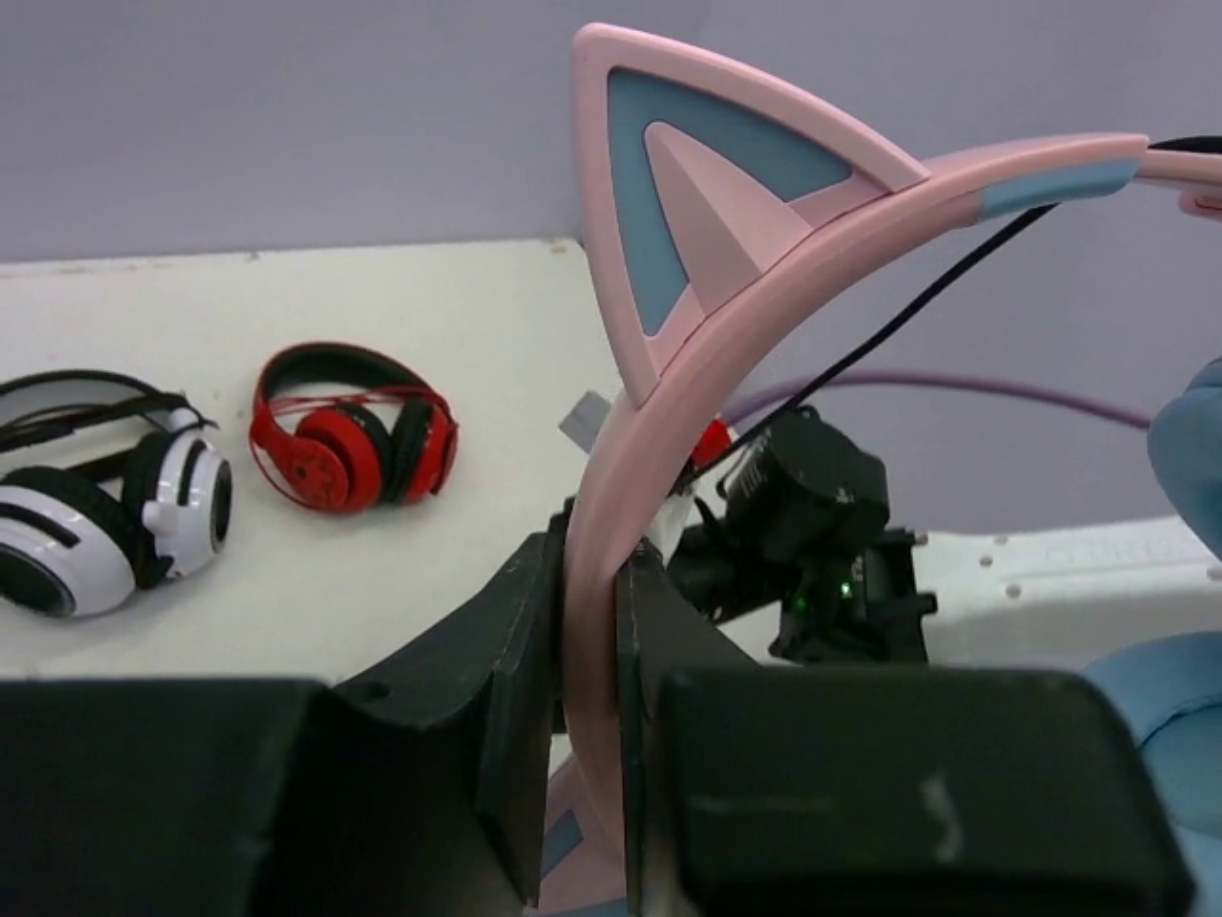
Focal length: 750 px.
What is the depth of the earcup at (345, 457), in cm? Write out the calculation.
True size ≈ 8.1 cm
Endpoints: (318, 410), (371, 502)
Size in the image = √((371 − 318)² + (502 − 410)²) = 106 px
Depth = focal length × true size ÷ size in the image = 750 × 8.1 ÷ 106 = 57.3 cm
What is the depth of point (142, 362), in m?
0.617
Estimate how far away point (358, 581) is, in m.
0.577
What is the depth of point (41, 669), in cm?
45.1
